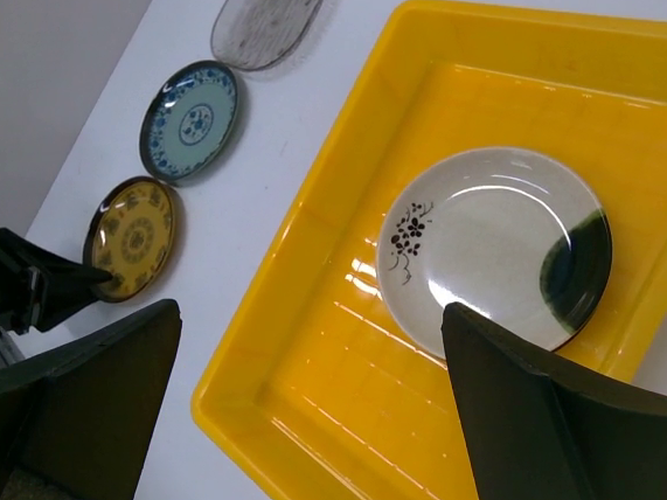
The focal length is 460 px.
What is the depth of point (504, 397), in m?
0.097
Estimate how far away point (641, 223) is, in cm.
28.9
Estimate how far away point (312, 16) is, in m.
0.479
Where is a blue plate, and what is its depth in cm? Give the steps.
Pixel: (190, 116)
Opposite edges: (157, 178), (220, 65)
Span in the image = sqrt((220 - 157)**2 + (178 - 65)**2) = 129 px
Real span ~ 14.9 cm
Depth = focal length * real span / span in the image = 460 * 14.9 / 129 = 53.1 cm
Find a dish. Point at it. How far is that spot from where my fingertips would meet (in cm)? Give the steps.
Where the fingertips would meet: pixel (308, 311), depth ~ 14.9 cm
Dish: pixel (497, 231), depth ~ 32.1 cm
Forward = object depth - fingertip depth = 32.1 - 14.9 = 17.2 cm
Right of the fingertips ~ 12.5 cm
Down from the fingertips ~ -3.3 cm
Straight-line distance = sqrt(forward**2 + right**2 + down**2) = sqrt(17.2**2 + 12.5**2 + (-3.3)**2) = 21.5 cm
